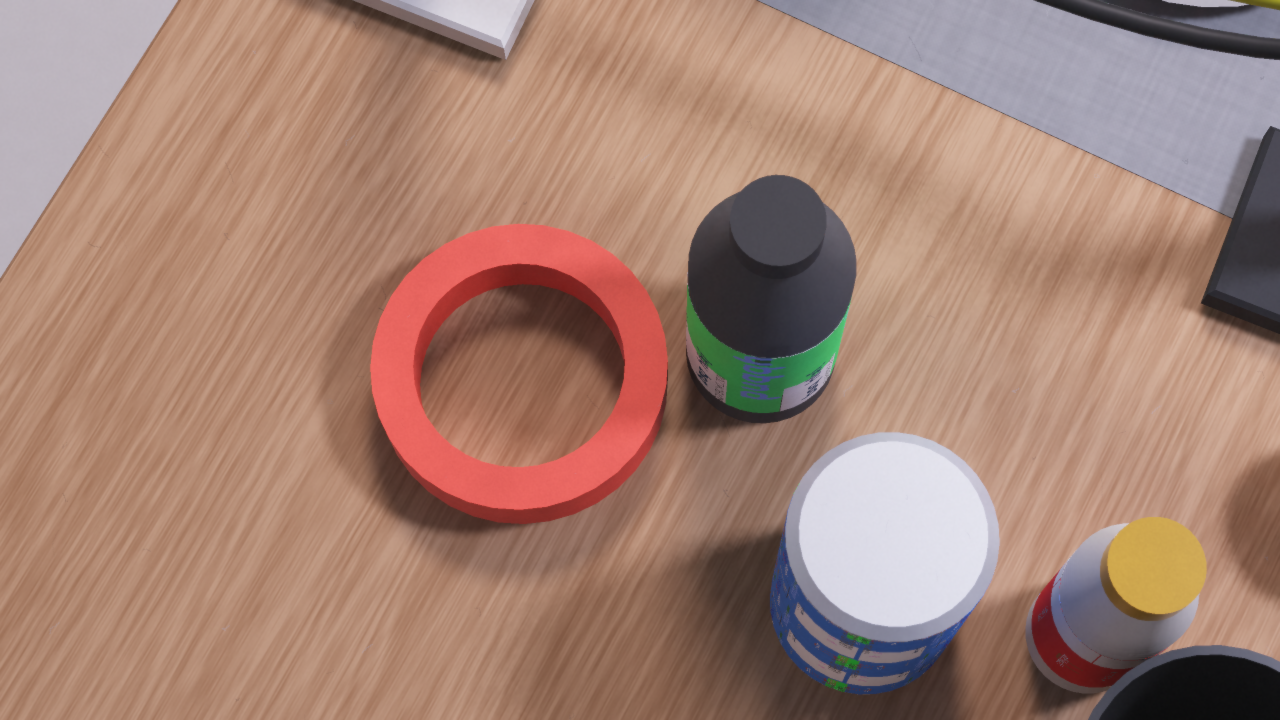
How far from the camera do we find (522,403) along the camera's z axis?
2.775 ft

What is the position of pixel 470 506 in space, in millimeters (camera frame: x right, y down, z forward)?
(-60, 52, 818)

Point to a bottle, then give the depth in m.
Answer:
(767,299), 0.732 m

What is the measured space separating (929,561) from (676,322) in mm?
184

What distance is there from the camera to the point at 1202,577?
2.286 feet

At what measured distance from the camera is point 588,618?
32.40 inches

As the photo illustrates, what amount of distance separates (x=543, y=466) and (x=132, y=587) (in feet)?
0.510

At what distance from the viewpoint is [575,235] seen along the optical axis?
2.750ft

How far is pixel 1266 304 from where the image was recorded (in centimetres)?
83.6

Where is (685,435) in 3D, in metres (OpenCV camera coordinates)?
(0.017, 0.028, 0.842)

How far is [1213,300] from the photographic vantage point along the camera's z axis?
33.18 inches

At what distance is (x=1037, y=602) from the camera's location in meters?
0.800

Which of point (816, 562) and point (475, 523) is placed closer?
point (816, 562)

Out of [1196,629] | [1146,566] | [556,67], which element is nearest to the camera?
[1146,566]

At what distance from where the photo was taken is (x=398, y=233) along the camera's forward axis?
0.865 m

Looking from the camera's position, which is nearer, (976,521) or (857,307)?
(976,521)

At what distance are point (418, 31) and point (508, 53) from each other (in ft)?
0.121

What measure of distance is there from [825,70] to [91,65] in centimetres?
86.1

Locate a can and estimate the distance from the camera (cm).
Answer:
[881, 561], 70.4 cm
